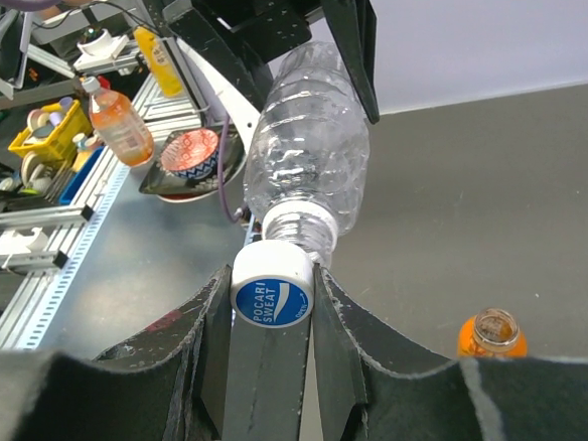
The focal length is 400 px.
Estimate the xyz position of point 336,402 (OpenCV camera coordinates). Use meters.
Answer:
(0.010, 0.041, 0.088)

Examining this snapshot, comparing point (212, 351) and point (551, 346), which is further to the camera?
point (551, 346)

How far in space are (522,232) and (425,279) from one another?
0.15 m

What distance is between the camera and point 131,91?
135.1cm

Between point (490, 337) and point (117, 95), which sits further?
point (117, 95)

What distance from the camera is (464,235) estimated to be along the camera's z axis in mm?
572

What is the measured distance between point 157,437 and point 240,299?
0.07 meters

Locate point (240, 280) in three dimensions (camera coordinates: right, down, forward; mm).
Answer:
(-18, 20, 129)

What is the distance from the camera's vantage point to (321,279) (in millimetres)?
130

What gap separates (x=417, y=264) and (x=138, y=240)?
0.51m

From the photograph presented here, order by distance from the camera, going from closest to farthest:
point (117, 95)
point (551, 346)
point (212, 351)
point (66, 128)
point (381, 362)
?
point (381, 362) < point (212, 351) < point (551, 346) < point (117, 95) < point (66, 128)

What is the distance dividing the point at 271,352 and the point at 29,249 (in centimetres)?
59.7

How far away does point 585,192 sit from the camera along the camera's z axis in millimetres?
562

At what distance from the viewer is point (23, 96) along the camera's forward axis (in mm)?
2843

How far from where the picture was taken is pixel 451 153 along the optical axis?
2.223ft

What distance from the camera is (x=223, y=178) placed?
72.8 cm

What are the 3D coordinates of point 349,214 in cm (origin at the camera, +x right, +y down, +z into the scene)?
(2.5, -0.3, 17.9)

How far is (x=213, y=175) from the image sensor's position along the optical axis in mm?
747

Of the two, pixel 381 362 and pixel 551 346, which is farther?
pixel 551 346

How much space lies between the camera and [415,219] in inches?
24.07

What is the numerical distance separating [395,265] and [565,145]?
13.36 inches

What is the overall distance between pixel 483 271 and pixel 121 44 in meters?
1.30

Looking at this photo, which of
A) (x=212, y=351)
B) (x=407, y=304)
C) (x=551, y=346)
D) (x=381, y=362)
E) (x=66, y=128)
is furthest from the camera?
(x=66, y=128)
